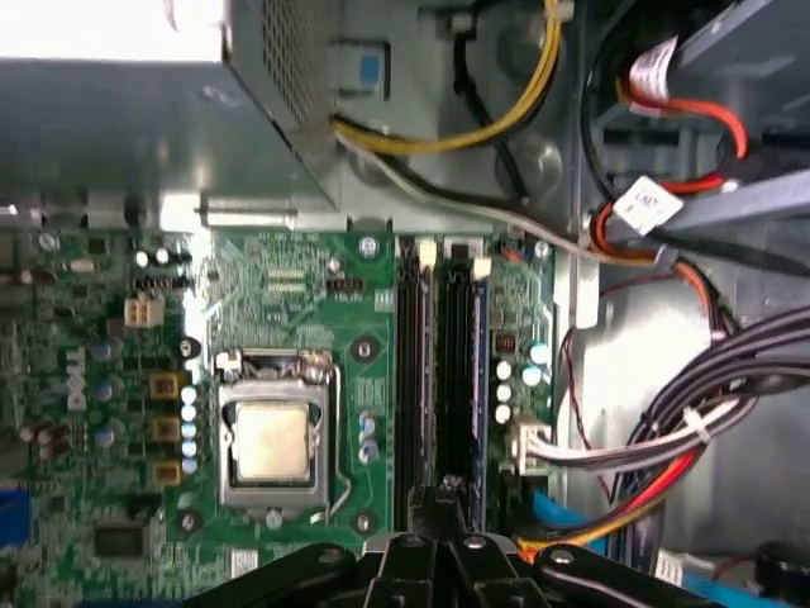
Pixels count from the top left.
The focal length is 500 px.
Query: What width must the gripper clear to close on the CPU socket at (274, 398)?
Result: Approximately 45 millimetres
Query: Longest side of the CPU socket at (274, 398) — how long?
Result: Approximately 66 millimetres
